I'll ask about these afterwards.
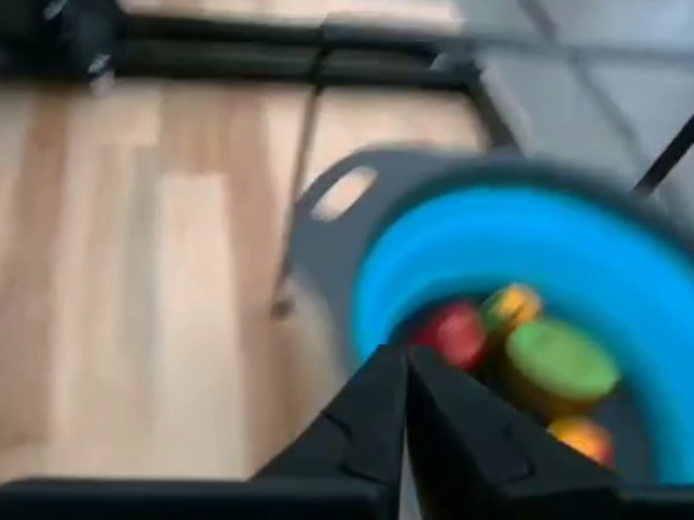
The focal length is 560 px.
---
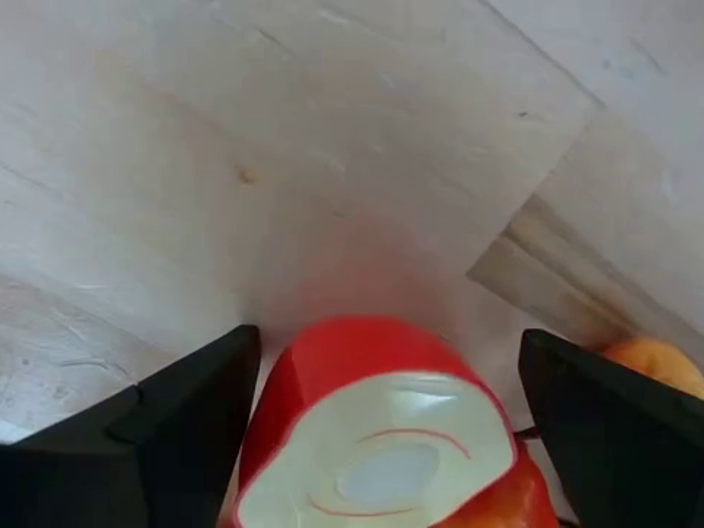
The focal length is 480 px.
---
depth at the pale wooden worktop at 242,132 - 0.09 meters
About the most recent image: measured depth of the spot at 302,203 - 0.10 meters
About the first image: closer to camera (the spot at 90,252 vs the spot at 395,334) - the spot at 395,334
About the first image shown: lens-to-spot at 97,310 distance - 0.31 meters
